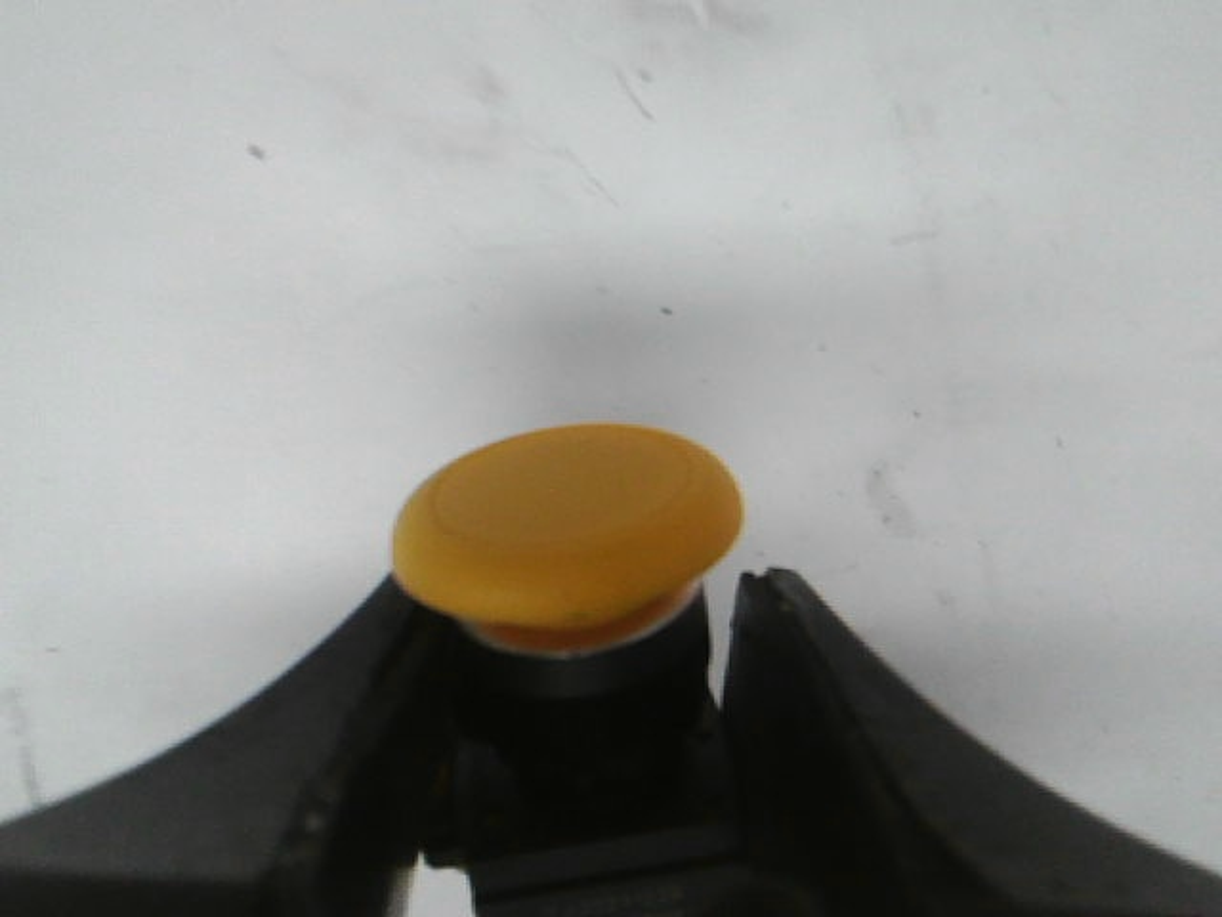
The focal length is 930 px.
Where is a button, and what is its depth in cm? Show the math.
Position in the image: (562, 526)
Opposite edges: (396, 527), (739, 527)
Apparent size = 739 - 396 = 343 px
True size ≈ 3.9 cm
Depth = focal length · true size / apparent size = 930 · 3.9 / 343 = 10.6 cm
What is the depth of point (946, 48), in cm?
19.1
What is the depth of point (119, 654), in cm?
19.5
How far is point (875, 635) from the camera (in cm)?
19.5
